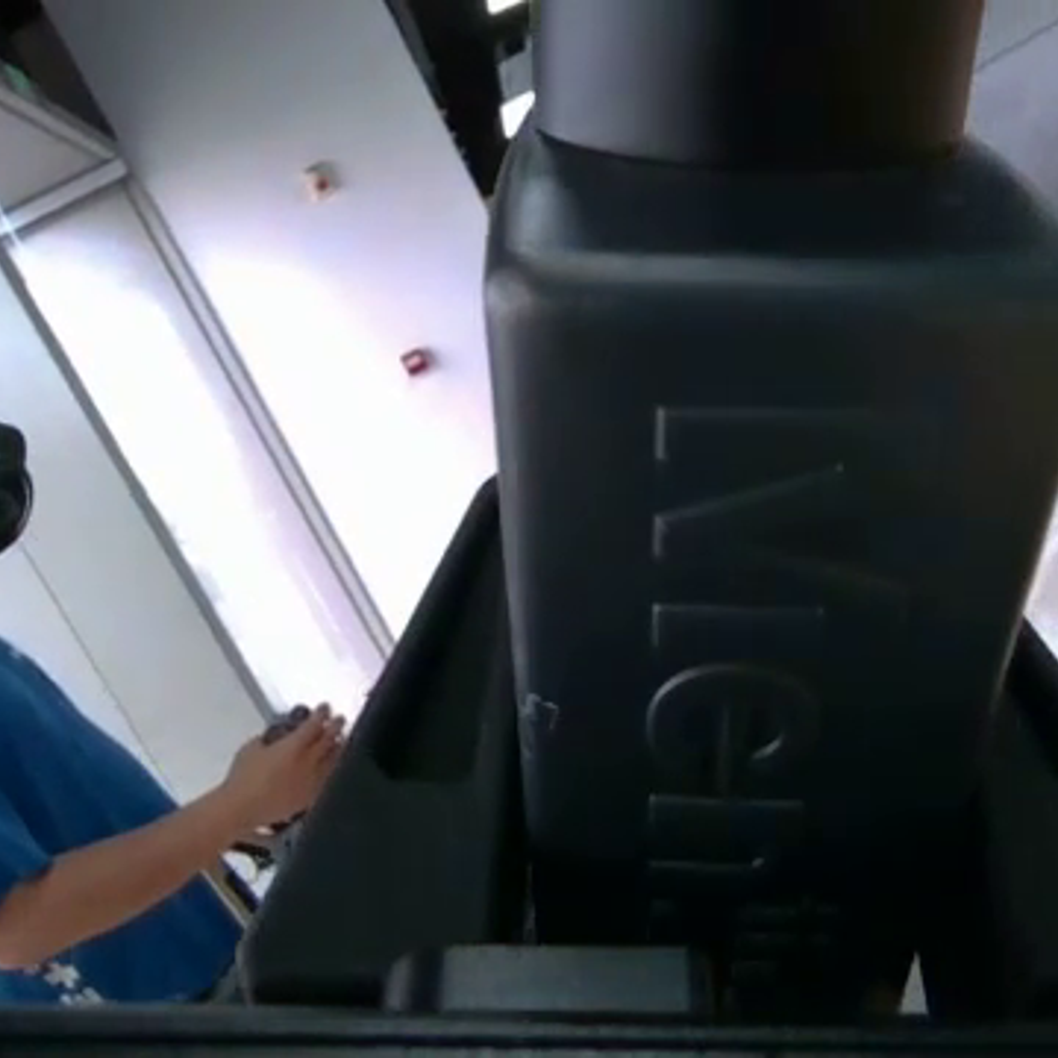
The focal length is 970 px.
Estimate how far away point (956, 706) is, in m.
0.070
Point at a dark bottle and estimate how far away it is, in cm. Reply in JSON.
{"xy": [794, 295], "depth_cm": 5.4}
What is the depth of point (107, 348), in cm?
315.0
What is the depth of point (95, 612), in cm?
223.6
